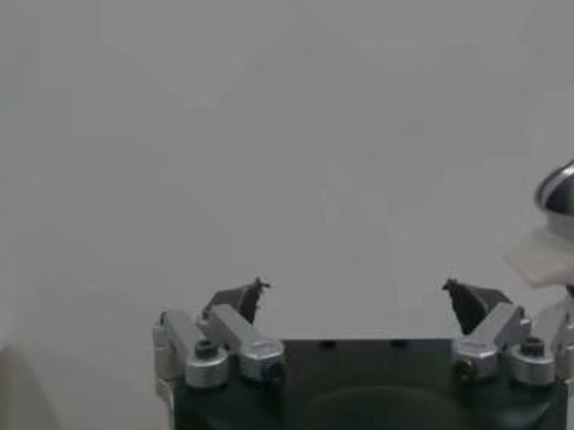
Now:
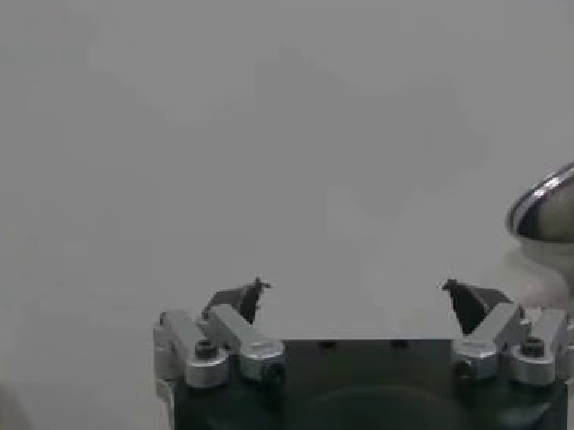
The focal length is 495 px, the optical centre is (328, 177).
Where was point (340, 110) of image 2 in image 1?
[364, 82]
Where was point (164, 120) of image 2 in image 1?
[184, 86]
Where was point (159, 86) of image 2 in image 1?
[181, 50]
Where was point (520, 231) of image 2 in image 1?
[550, 206]
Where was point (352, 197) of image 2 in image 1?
[372, 171]
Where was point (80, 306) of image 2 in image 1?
[94, 269]
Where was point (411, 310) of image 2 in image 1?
[426, 290]
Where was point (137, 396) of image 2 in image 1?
[147, 361]
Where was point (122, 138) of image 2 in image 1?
[141, 102]
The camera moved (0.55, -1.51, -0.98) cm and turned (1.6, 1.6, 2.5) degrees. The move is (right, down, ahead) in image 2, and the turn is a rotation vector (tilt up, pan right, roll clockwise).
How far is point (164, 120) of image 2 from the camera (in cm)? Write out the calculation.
In image 1: (184, 86)
Lens distortion: small
With the camera's turn undone = (184, 86) rotated by (-1.6, -1.6, -2.5) degrees = (166, 106)
Shift in y = 106 - 120 = -14 px
Pixels from centre = 106 - 177 = -71 px
Depth = (focal length × move down - pixels from centre × move ahead) / shift = (495 × (-1.51) - (-71) × (-0.98)) / (-14) = (-747.45 - 69.58) / (-14) = -817.03 / (-14) = 58.4 cm
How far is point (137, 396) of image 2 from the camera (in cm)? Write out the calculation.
In image 1: (147, 361)
Lens distortion: small
With the camera's turn undone = (147, 361) rotated by (-1.6, -1.6, -2.5) degrees = (138, 387)
Shift in y = 387 - 396 = -9 px, too small to triangulate
Estimated depth ≈ 60.8 cm
